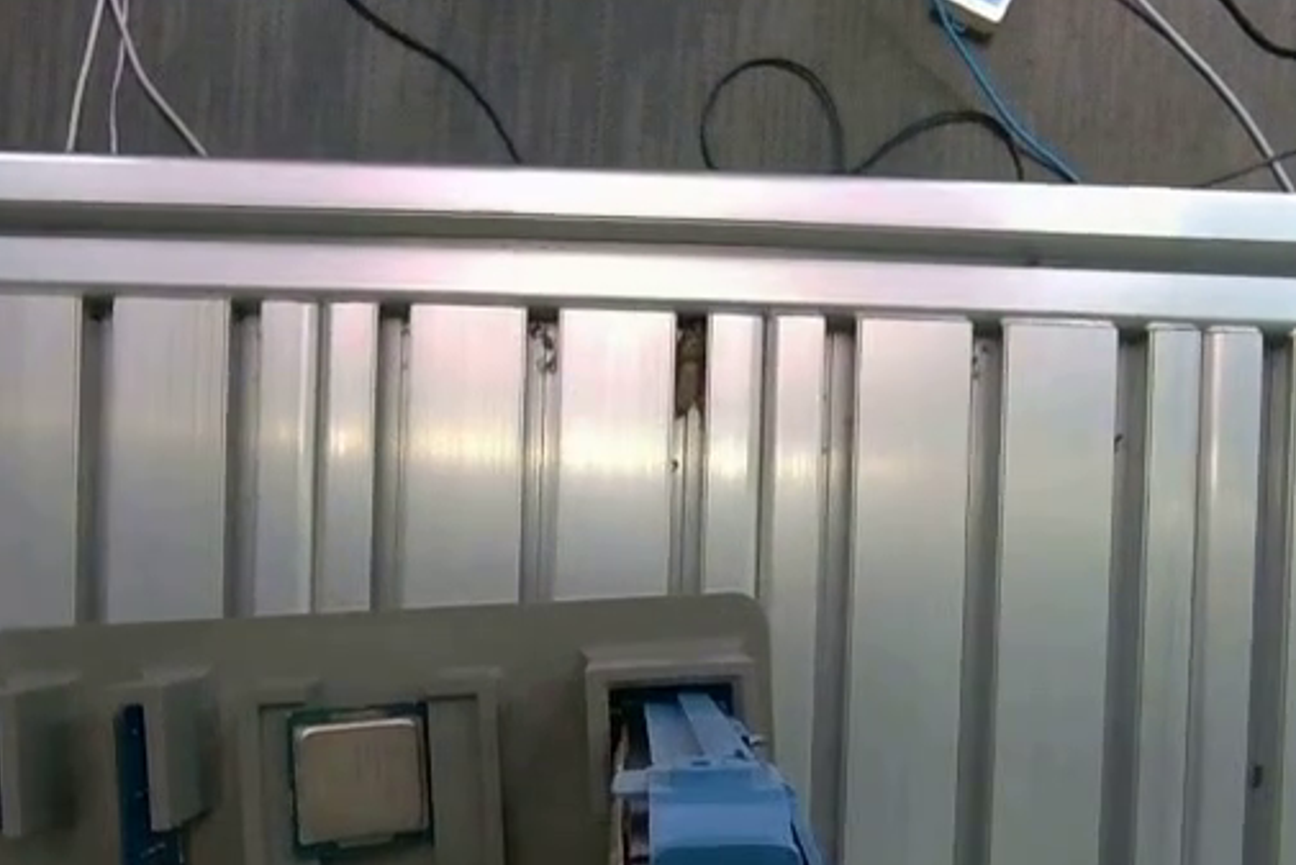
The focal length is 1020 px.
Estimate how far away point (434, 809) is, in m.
0.26
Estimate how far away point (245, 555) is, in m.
0.28
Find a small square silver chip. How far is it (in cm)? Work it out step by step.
Position in the image: (360, 768)
Edge pixels: (294, 784), (425, 773)
Apparent span = sqrt((425 - 294)**2 + (784 - 773)**2) = 131 px
True span ~ 3.2 cm
Depth = focal length * true span / apparent span = 1020 * 3.2 / 131 = 24.9 cm
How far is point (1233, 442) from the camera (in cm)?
27.6
